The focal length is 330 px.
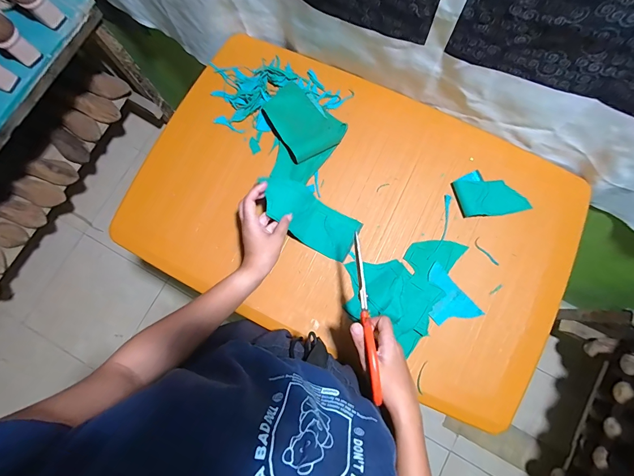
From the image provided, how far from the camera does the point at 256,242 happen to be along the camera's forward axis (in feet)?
1.54

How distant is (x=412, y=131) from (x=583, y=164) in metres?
0.30

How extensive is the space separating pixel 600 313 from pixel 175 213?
42.71 inches

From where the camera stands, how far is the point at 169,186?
580mm

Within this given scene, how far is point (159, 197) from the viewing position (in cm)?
57.5

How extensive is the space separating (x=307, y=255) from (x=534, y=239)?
1.271ft

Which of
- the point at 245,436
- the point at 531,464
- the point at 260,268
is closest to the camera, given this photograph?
the point at 245,436

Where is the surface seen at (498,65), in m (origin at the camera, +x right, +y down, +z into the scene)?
(0.253, -0.240, 0.459)

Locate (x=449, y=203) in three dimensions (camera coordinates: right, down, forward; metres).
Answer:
(0.234, -0.060, 0.581)

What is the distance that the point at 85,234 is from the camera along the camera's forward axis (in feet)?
4.08

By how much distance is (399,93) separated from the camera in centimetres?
62.6

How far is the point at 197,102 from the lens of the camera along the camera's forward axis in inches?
24.57

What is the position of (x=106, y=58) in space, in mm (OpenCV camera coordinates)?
(-698, -593, 1092)

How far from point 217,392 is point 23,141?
4.219ft

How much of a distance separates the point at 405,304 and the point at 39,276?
1348 mm

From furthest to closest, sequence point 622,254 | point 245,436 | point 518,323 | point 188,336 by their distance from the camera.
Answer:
point 622,254 → point 518,323 → point 188,336 → point 245,436

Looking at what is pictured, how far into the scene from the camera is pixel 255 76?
0.62m

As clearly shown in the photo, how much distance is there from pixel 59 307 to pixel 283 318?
111.8 centimetres

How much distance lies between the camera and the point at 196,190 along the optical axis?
58.5 centimetres

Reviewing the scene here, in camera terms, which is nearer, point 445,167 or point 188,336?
point 188,336

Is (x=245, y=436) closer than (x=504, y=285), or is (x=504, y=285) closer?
(x=245, y=436)

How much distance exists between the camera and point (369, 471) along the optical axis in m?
0.23
